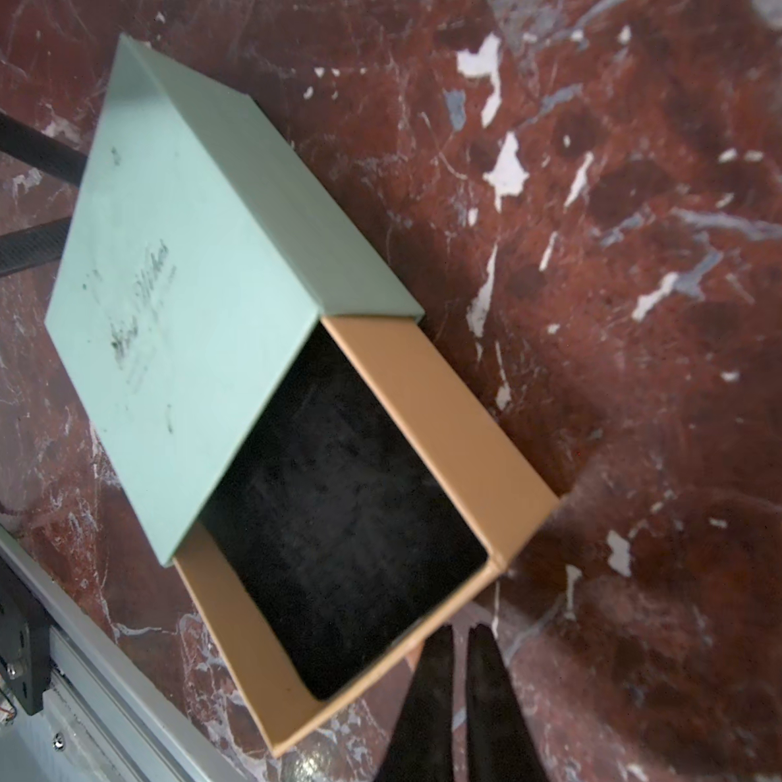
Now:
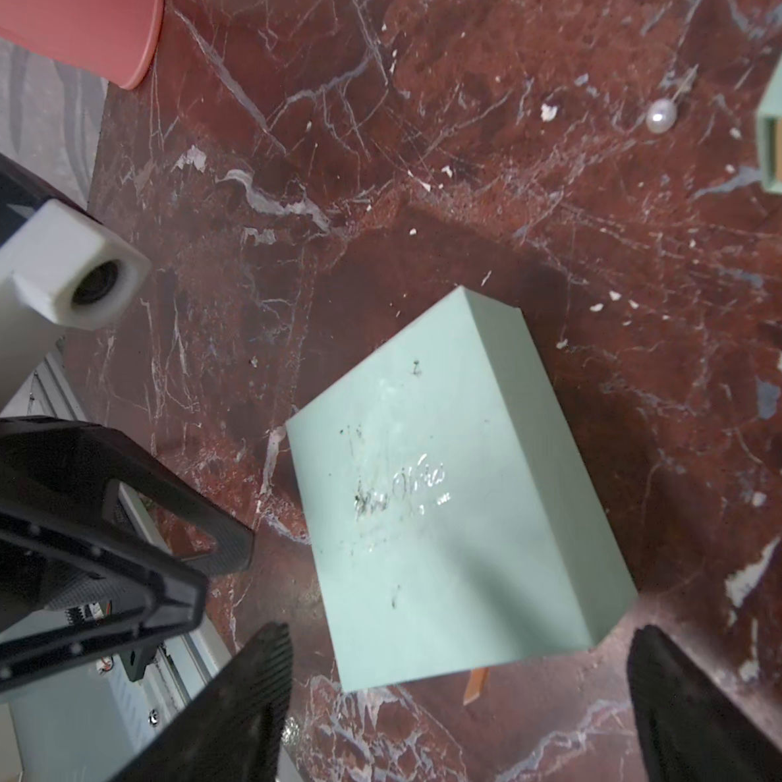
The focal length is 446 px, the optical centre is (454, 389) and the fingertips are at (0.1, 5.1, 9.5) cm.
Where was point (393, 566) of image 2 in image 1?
[159, 387]
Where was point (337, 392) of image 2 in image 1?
[70, 247]
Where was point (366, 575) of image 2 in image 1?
[143, 420]
